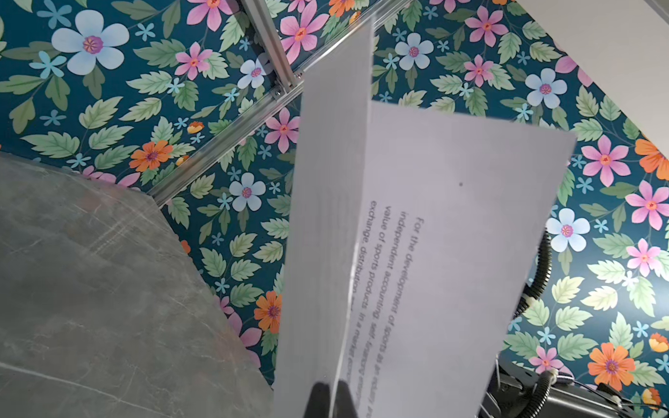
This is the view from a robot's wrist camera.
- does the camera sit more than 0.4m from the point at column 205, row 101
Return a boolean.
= True
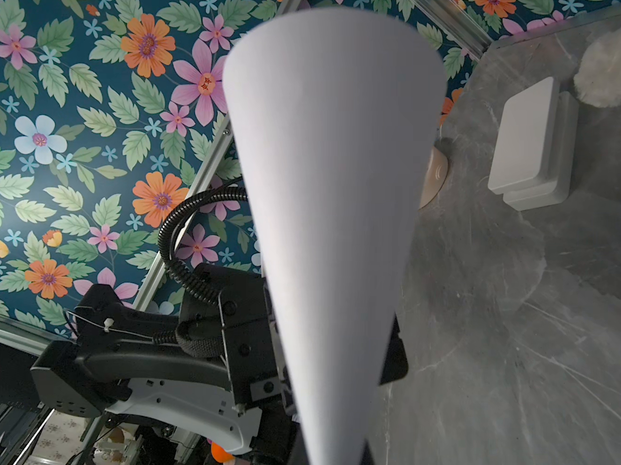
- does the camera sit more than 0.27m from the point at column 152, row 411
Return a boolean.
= True
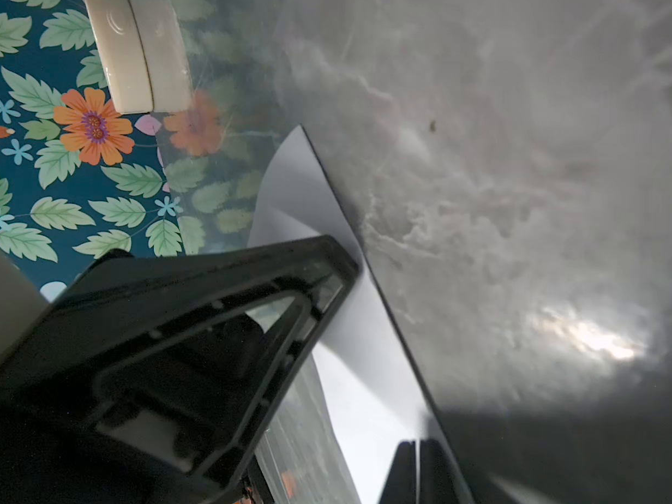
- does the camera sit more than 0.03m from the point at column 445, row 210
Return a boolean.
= True
